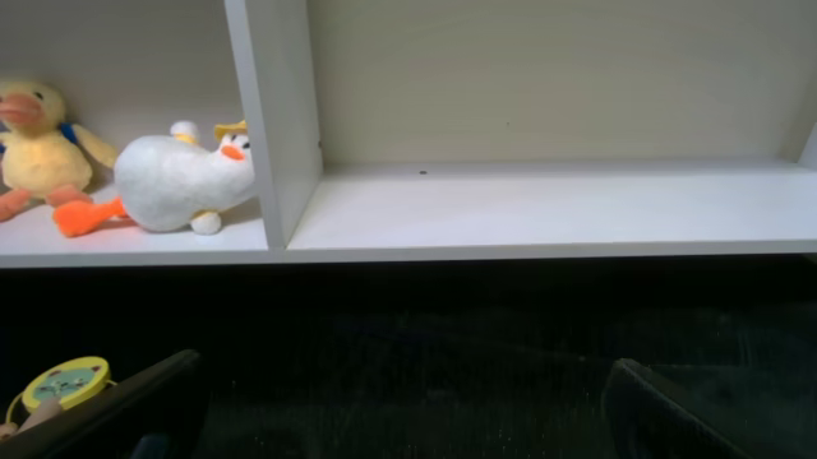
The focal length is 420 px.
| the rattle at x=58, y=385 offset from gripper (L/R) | Left: 0.252 meters |
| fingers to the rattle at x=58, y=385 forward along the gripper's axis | 0.132 meters |
